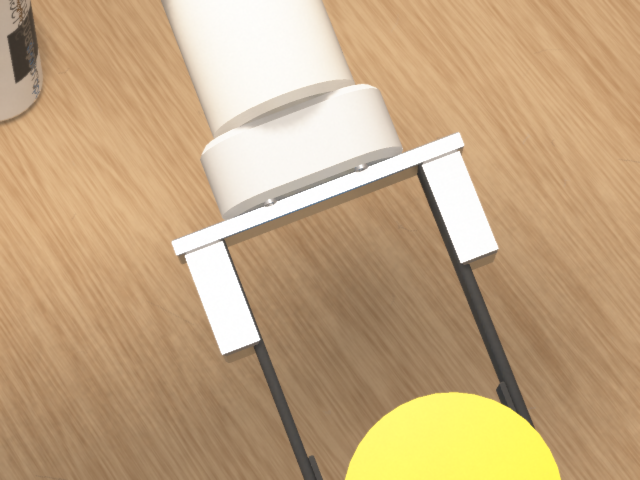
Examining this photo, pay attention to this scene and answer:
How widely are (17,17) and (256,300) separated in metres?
0.183

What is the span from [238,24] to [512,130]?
16.77 inches

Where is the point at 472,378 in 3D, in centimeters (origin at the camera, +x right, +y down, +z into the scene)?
(7.4, 6.7, 114.5)

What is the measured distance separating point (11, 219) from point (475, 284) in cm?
43.0

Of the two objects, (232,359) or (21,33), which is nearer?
(232,359)

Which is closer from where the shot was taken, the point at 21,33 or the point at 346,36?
the point at 21,33

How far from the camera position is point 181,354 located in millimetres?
1152

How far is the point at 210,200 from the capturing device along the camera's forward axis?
3.940ft

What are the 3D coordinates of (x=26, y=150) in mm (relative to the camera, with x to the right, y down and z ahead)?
(-151, -46, 1218)

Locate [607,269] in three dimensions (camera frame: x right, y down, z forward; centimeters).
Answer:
(14.3, 1.5, 117.9)

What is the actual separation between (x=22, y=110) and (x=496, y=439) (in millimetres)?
550

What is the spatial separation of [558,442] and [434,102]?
20.8cm

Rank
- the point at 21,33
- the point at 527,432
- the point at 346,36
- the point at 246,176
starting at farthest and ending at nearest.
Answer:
the point at 346,36, the point at 21,33, the point at 246,176, the point at 527,432

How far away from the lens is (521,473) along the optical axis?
28.73 inches

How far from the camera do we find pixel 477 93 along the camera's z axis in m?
1.238

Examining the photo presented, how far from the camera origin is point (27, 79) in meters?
1.210

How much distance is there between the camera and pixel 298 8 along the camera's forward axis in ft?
2.707

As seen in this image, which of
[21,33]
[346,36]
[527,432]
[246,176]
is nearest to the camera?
[527,432]

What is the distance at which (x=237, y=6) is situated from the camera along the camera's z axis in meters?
0.820

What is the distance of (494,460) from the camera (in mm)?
731

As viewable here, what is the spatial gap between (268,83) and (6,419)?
371mm

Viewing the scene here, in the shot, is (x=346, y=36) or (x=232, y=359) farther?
(x=346, y=36)

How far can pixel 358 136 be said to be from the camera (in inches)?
32.29
